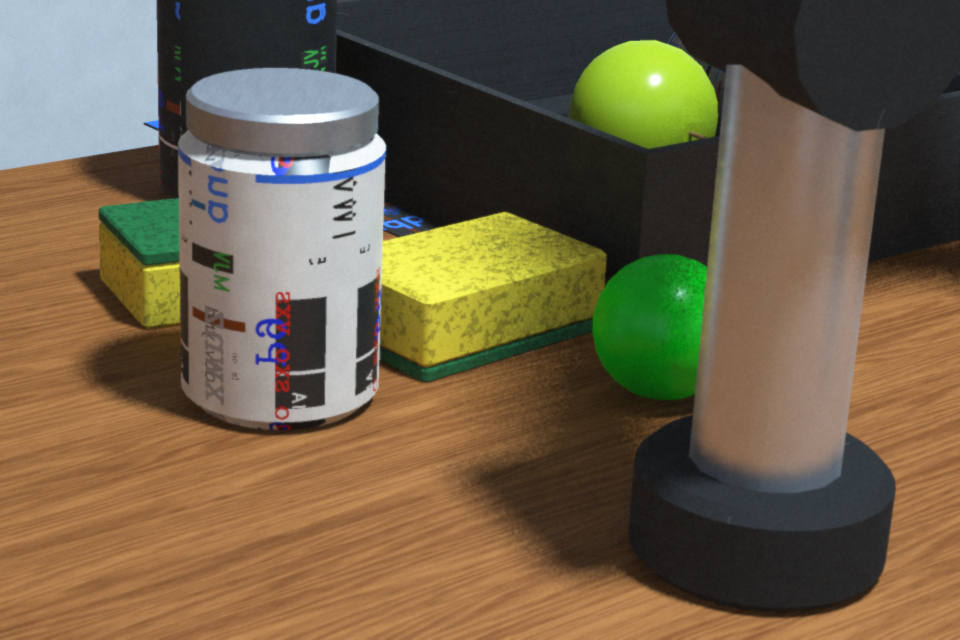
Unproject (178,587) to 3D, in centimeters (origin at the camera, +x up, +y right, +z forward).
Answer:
(-8.4, -9.5, 60.7)

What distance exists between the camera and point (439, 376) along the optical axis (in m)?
0.766

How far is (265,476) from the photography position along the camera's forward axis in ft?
2.236

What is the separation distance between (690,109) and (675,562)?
0.391m

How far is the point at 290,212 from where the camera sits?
0.680 metres

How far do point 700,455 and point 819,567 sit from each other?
5.2cm

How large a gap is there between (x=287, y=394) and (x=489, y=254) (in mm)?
132

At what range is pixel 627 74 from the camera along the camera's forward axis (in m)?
0.954

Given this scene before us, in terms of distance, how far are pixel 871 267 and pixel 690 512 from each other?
0.343 meters

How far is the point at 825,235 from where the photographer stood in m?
0.578

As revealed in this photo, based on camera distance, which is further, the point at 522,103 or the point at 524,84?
the point at 524,84

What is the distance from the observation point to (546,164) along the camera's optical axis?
2.821ft

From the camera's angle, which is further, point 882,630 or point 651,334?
point 651,334

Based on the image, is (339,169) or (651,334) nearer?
(339,169)

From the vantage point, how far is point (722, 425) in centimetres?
61.0

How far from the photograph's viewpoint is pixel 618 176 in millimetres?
822

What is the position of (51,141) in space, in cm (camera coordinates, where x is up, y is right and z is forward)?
(22.9, -54.9, 248.2)

